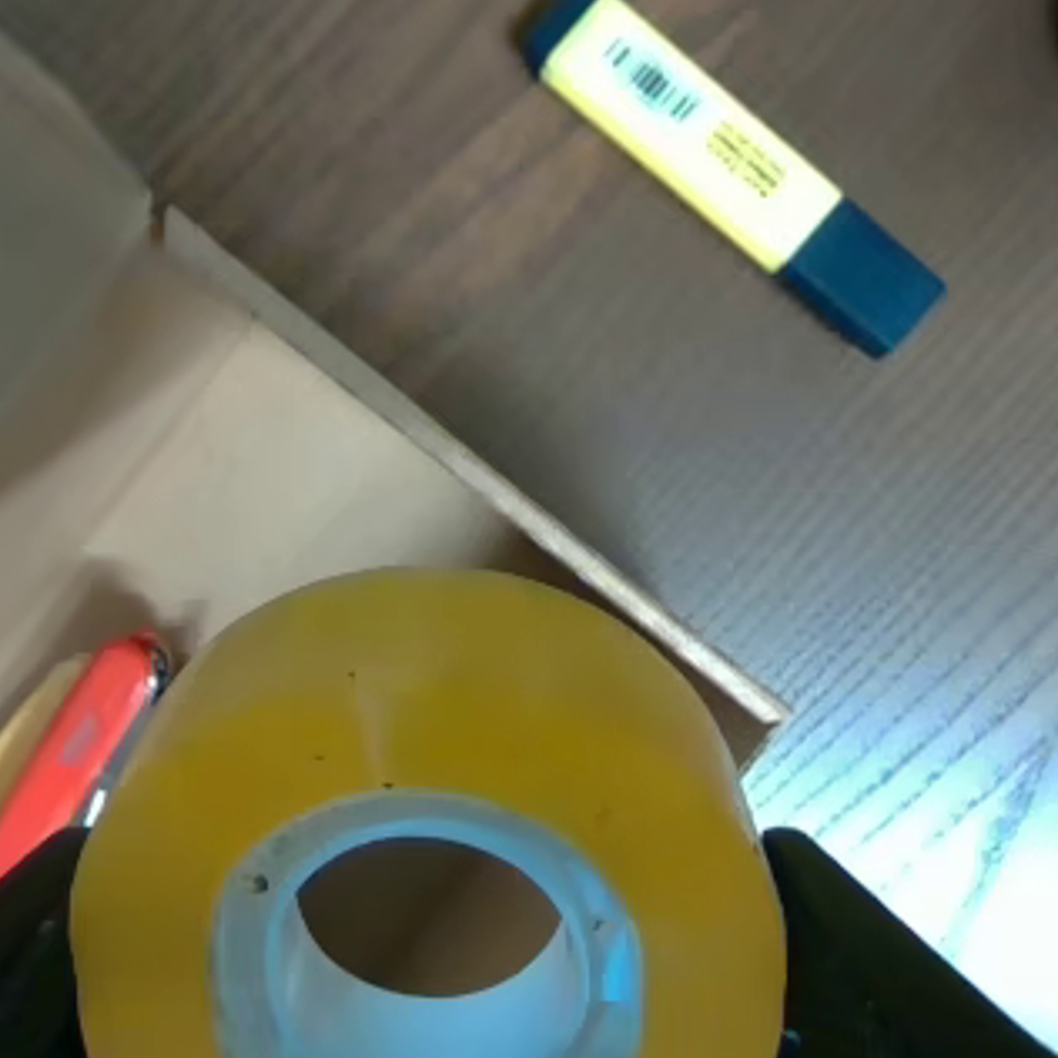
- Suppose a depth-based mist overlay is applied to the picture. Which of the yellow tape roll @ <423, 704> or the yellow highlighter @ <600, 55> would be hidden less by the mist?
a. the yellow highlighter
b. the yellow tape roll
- b. the yellow tape roll
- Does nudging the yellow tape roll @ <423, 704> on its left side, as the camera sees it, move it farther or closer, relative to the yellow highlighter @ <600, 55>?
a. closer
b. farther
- a. closer
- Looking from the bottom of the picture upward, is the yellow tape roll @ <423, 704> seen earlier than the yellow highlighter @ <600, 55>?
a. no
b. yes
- b. yes
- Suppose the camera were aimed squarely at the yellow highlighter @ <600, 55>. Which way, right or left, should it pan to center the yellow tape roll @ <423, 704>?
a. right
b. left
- b. left
